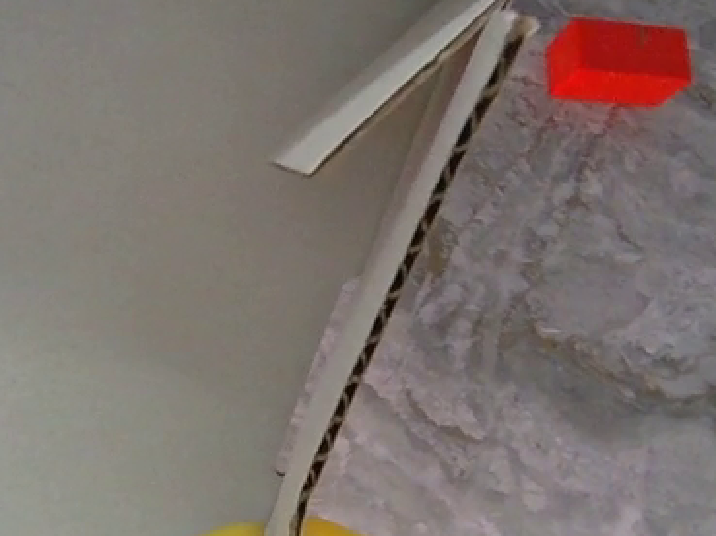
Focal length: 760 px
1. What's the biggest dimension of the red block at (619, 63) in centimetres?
It's about 6.9 cm long.
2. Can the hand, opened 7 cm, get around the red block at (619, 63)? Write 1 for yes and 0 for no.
1
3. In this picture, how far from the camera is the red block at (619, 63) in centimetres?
About 36.4 cm from the camera.
